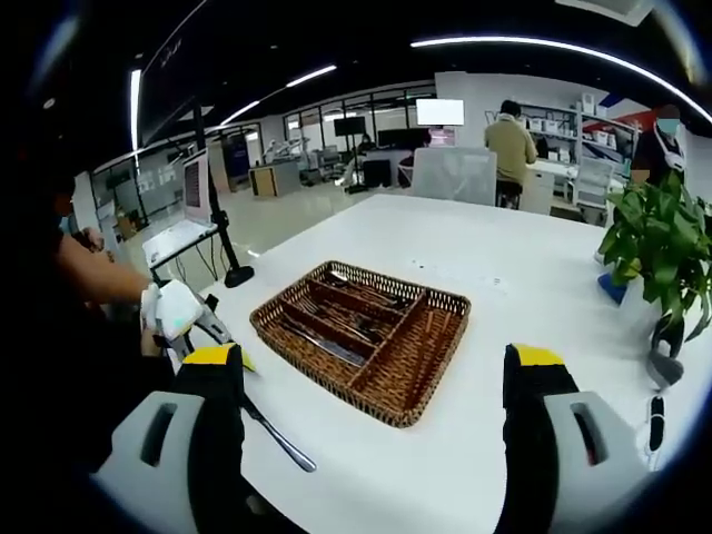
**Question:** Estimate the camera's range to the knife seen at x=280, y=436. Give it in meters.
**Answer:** ~0.236 meters

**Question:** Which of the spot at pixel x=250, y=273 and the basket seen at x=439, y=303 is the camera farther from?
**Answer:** the spot at pixel x=250, y=273

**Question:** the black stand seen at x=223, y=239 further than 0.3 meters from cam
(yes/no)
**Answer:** yes

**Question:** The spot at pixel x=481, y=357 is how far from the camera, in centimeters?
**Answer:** ~33.0 centimeters

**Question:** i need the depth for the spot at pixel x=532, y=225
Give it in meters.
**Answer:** ~0.757 meters

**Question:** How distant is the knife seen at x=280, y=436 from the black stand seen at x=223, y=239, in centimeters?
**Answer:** ~76.9 centimeters

